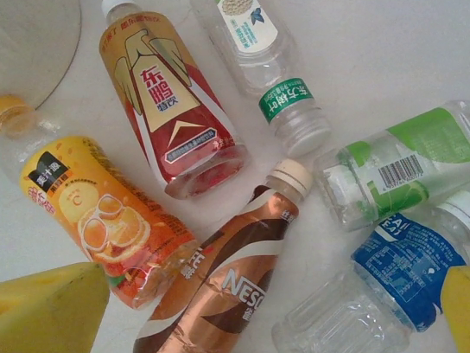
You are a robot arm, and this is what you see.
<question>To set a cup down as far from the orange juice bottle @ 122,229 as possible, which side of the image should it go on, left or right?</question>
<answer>right</answer>
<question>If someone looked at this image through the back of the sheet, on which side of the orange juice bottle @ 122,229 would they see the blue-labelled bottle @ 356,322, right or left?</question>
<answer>left</answer>
